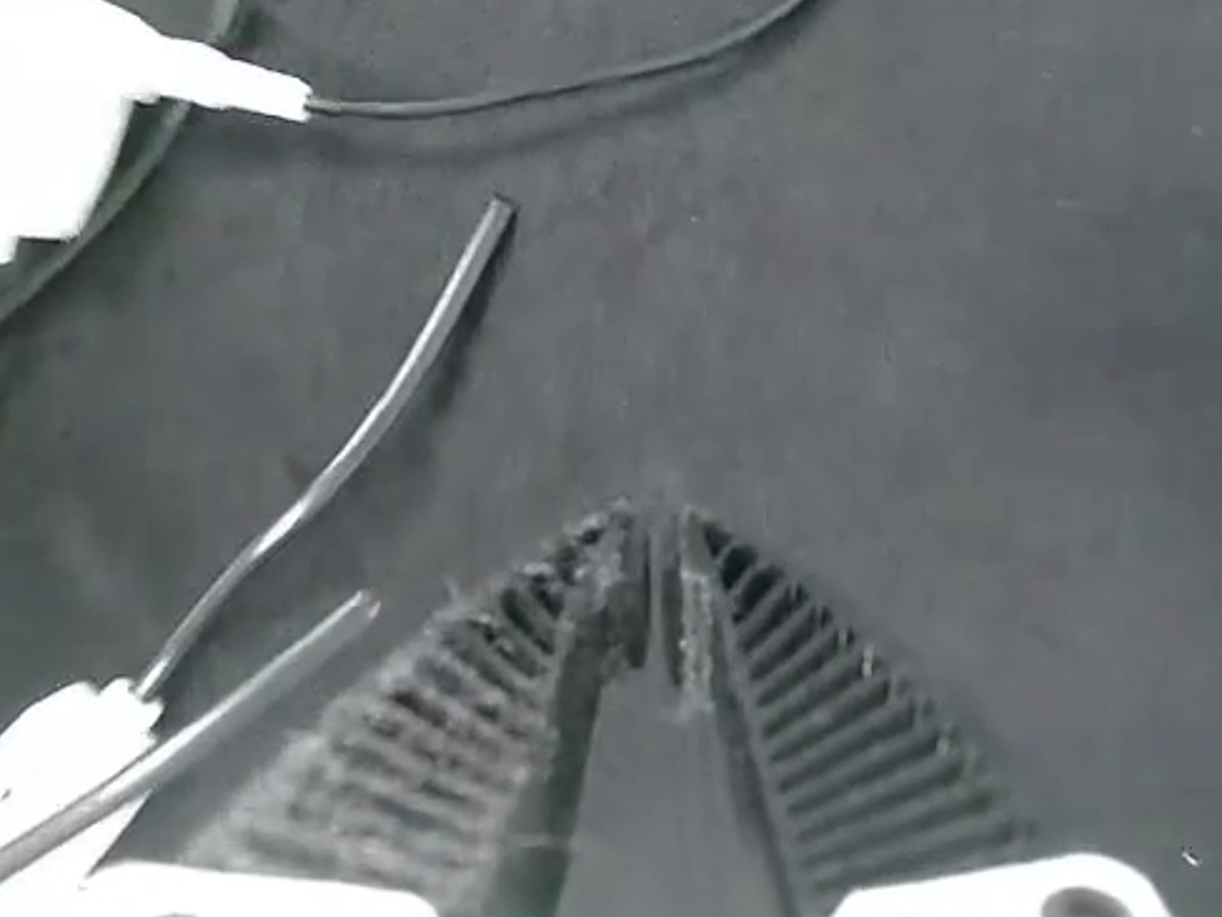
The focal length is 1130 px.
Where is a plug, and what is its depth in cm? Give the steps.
Position in the image: (48, 66)
Edge pixels: (52, 239), (144, 22)
Span in pixels = √((144 − 52)² + (239 − 22)²) = 236 px
Actual span ≈ 4.8 cm
Distance from the camera = focal length × actual span ÷ span in pixels = 1130 × 4.8 ÷ 236 = 23.0 cm
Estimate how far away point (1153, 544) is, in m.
0.248
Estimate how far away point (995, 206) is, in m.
0.242
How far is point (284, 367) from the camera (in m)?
0.240
